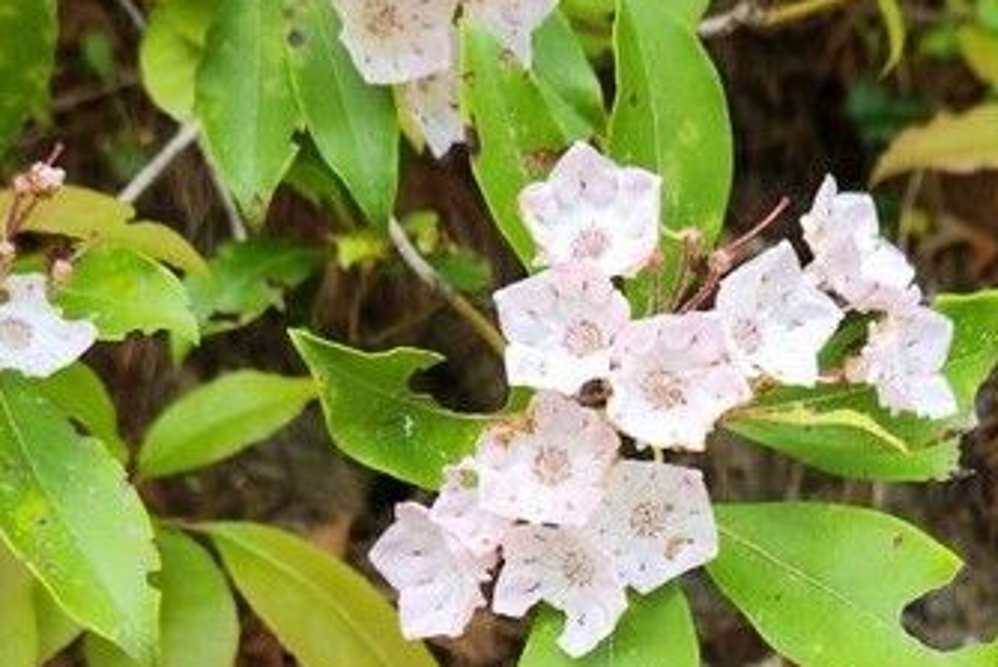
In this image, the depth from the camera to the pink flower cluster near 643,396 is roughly 0.416 meters.
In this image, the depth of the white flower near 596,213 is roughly 0.427 meters.
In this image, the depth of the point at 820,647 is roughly 0.445 meters.
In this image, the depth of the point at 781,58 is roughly 0.680 meters.
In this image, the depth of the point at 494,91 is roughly 0.453 meters.
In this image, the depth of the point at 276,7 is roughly 0.467 meters.
